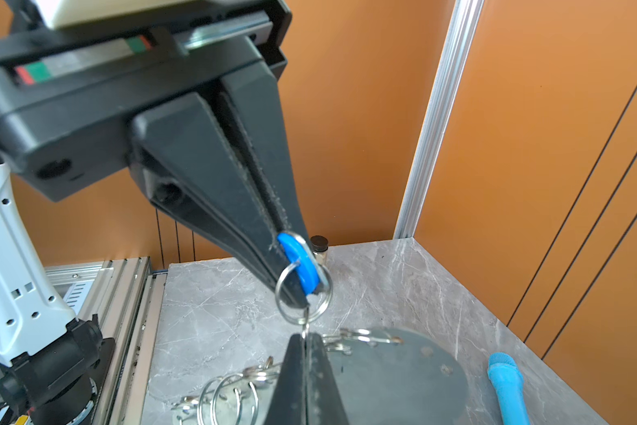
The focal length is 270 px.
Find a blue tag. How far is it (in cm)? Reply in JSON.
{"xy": [296, 252], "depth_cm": 9.9}
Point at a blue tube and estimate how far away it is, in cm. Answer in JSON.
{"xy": [506, 376], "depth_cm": 44.9}
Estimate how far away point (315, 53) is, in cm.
59.8
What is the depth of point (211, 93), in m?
0.094
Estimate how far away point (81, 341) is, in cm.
33.6
